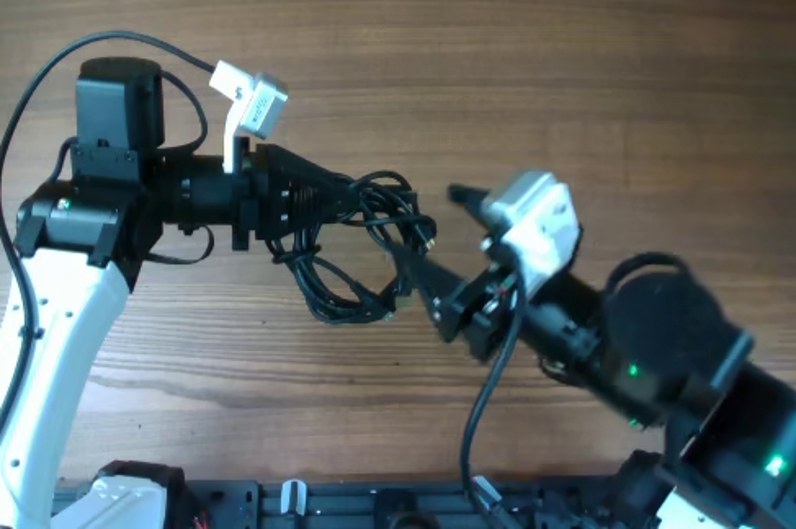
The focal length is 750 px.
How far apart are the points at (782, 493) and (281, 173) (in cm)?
38.7
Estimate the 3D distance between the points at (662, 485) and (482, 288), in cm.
34.1
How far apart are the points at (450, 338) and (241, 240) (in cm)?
17.6
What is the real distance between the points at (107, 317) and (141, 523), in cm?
23.6
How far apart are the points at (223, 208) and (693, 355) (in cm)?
35.3
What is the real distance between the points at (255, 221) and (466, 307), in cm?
21.2
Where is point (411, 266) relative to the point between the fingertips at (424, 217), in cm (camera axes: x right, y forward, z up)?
-1.1, -1.6, -3.5
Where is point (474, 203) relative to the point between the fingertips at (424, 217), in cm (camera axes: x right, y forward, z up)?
3.8, 0.7, 1.1
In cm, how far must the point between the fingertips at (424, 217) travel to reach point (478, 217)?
4.3
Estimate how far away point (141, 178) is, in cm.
54.6
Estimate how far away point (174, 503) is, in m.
0.696
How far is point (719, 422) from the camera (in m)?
0.427
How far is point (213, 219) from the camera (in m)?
0.589
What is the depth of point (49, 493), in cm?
44.2
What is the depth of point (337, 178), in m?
0.614
